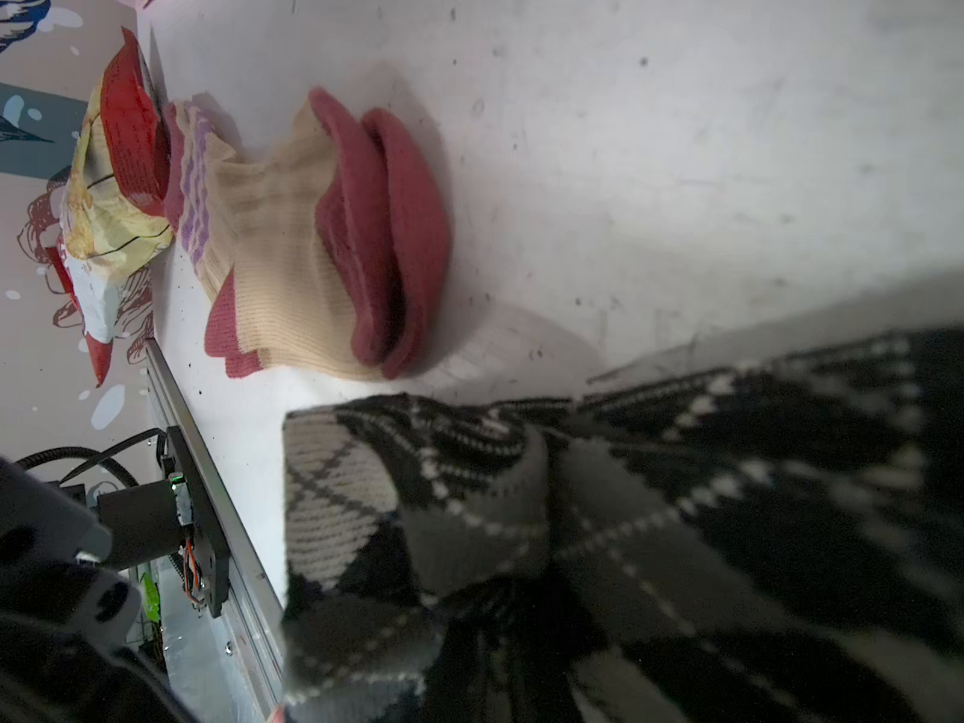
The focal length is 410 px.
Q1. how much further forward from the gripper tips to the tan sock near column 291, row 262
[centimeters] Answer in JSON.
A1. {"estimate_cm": 9.9}

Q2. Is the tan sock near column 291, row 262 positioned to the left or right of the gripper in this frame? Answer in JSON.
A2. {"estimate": "left"}

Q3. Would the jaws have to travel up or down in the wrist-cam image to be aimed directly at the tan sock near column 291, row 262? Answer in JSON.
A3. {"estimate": "up"}

